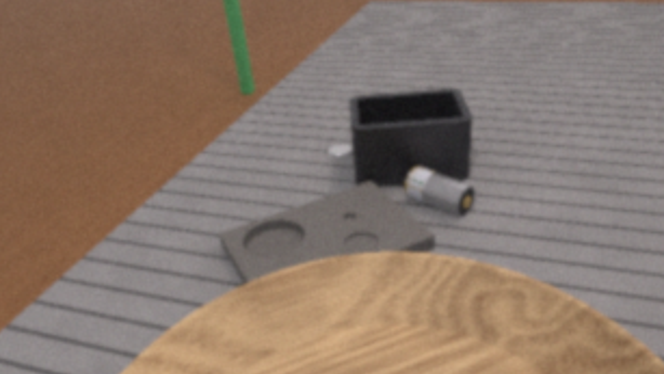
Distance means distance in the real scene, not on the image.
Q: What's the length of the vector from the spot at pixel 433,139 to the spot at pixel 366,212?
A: 3.4 inches
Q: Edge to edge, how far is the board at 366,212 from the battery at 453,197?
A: 0.6 inches
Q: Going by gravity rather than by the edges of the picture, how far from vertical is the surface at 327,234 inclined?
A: 90°
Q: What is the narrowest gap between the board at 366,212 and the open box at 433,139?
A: 0.3 inches
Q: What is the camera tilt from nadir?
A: 59°
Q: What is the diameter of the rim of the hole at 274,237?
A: 1.8 inches
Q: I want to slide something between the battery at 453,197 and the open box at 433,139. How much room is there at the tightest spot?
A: 0.3 inches
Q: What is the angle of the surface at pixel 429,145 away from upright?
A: 0°
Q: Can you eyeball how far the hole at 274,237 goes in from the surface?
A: 0.3 inches
